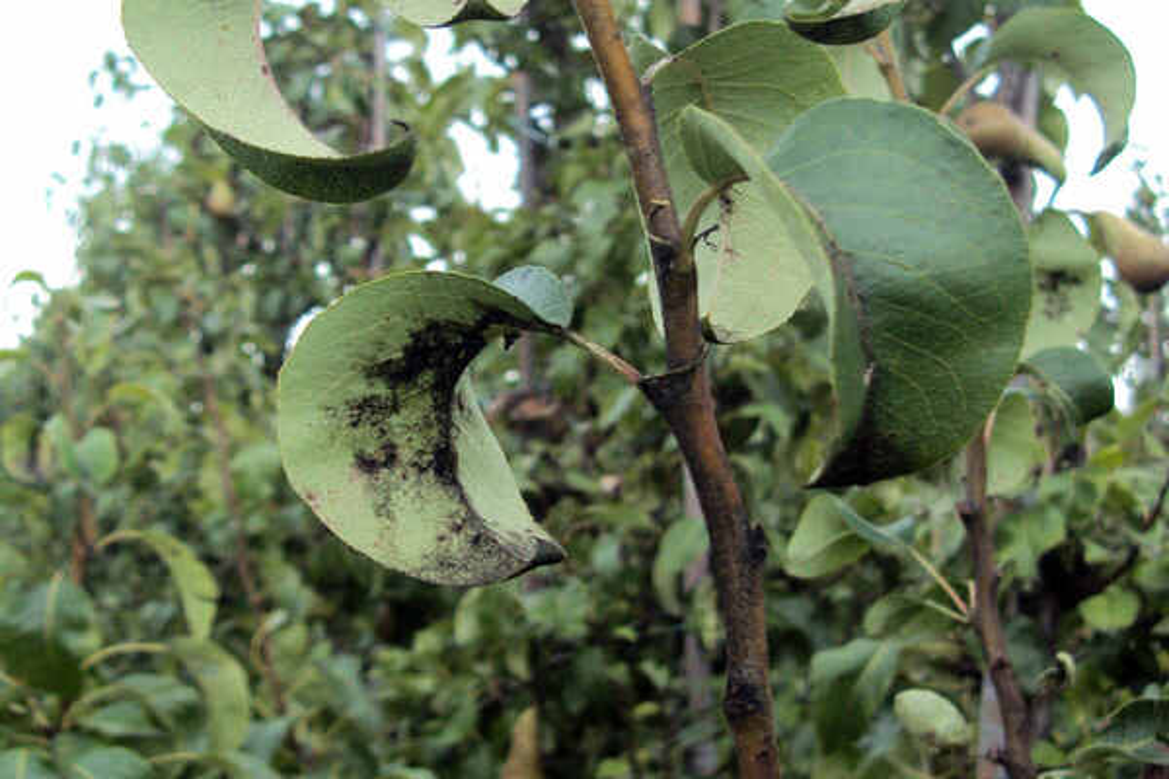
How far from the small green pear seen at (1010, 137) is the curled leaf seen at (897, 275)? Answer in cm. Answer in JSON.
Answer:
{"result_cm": 28.3}
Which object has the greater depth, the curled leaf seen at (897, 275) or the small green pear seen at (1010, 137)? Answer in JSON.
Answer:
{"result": "small green pear"}
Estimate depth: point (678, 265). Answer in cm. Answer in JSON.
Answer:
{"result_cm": 30.8}
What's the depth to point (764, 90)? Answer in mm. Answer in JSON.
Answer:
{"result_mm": 343}
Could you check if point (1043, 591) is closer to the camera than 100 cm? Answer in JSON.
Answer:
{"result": true}
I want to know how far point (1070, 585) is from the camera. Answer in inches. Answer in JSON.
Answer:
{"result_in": 26.2}
